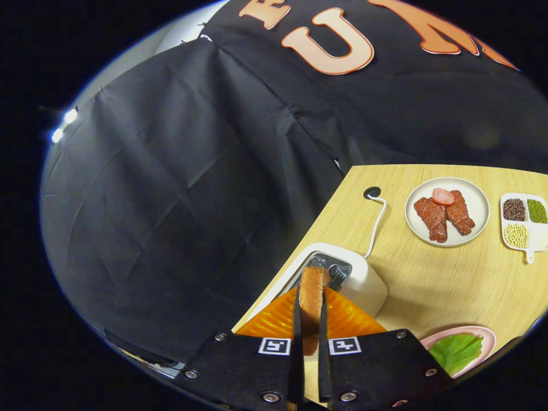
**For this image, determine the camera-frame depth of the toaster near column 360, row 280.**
Roughly 18.5 cm.

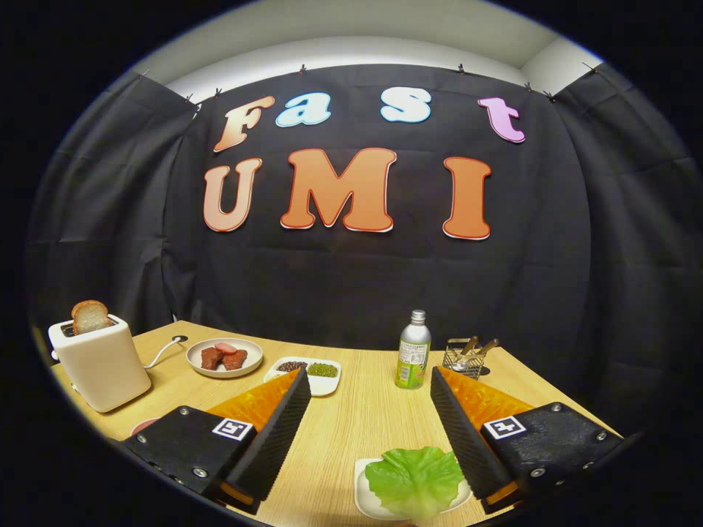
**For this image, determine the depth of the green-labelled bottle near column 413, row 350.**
Roughly 40.9 cm.

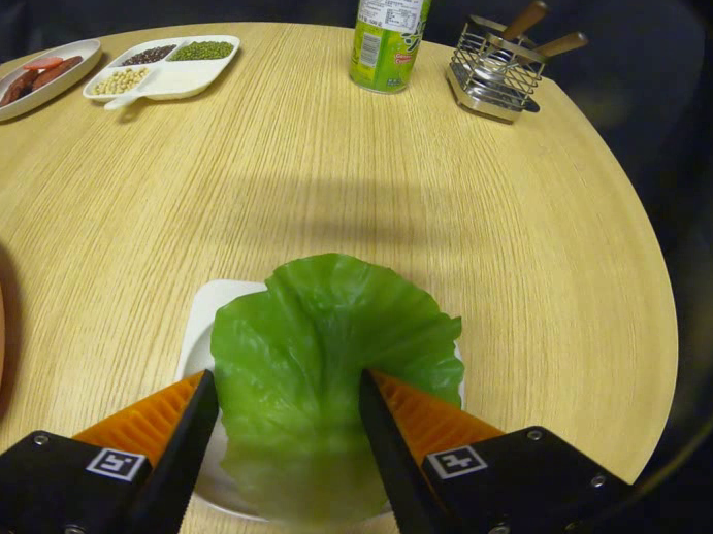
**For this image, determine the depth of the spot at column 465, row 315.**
Roughly 19.4 cm.

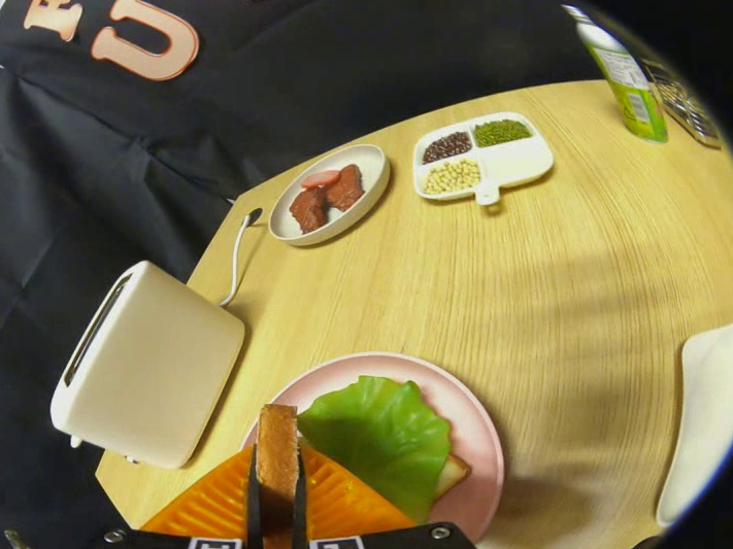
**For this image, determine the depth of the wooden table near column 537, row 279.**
Roughly 23.4 cm.

